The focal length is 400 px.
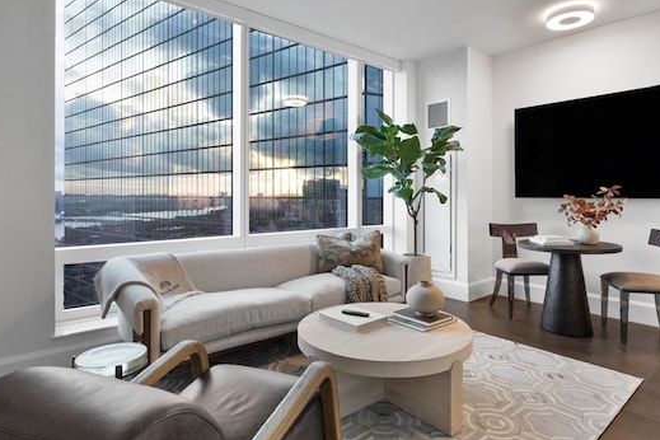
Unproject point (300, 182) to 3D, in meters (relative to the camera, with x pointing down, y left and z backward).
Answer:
(-0.41, 0.31, -4.38)

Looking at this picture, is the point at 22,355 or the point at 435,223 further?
the point at 435,223

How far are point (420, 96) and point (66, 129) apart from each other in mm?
3626

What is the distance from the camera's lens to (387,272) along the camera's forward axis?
370 cm

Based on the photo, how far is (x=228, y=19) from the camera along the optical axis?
11.6 ft

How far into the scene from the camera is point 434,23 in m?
3.73

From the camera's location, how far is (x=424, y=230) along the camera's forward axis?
15.7 feet

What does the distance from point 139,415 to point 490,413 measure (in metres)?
1.93

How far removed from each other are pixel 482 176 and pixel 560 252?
5.10 ft

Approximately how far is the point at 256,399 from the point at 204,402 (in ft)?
0.63

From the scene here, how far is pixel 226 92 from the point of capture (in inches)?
148

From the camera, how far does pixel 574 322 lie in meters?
3.22

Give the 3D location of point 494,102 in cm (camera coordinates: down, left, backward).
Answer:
(-139, -194, -458)

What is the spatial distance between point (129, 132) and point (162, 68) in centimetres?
64

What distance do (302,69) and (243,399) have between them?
11.9 ft

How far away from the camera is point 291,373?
2.62 metres

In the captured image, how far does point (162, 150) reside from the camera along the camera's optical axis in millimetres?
3509

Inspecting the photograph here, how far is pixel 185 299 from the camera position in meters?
2.74

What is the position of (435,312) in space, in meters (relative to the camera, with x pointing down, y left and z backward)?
(0.52, -0.60, -2.26)

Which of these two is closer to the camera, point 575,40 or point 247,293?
point 247,293

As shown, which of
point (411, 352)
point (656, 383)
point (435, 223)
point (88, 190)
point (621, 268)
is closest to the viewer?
point (411, 352)

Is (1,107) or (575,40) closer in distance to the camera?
(1,107)

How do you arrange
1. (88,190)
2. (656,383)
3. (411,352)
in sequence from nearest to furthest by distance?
(411,352)
(656,383)
(88,190)
